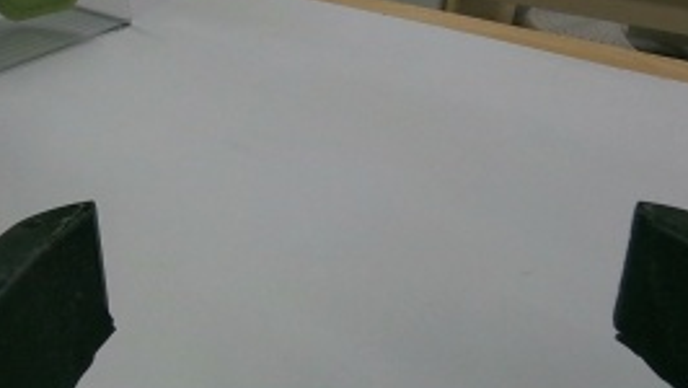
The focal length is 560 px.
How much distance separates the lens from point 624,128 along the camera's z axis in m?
0.308

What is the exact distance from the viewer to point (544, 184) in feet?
0.871

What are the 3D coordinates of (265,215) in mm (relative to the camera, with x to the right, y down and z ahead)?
(-35, 10, 243)

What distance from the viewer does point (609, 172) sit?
275mm

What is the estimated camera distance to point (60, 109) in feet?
1.034

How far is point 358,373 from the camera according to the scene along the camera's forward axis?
181 mm

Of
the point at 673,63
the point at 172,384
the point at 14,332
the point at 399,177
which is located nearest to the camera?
the point at 14,332

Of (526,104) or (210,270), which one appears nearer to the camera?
(210,270)

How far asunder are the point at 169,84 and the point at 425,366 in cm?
24.4

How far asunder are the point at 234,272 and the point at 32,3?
10.49 inches

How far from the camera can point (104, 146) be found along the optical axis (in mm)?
286

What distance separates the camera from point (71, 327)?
0.248 feet

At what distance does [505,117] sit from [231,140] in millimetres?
150

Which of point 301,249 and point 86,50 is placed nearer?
point 301,249

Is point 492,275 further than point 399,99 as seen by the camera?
No

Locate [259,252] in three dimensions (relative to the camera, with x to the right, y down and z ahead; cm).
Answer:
(-3.4, 2.3, 22.5)

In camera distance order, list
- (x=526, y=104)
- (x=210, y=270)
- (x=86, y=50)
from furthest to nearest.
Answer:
(x=86, y=50), (x=526, y=104), (x=210, y=270)

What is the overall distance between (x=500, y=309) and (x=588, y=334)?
0.029 m

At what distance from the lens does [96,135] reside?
293 mm

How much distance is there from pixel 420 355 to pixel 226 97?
0.678 ft

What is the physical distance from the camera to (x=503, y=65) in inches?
14.63

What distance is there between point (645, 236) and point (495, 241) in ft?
0.478

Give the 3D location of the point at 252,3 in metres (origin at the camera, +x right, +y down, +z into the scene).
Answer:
(-0.078, -0.161, 0.470)
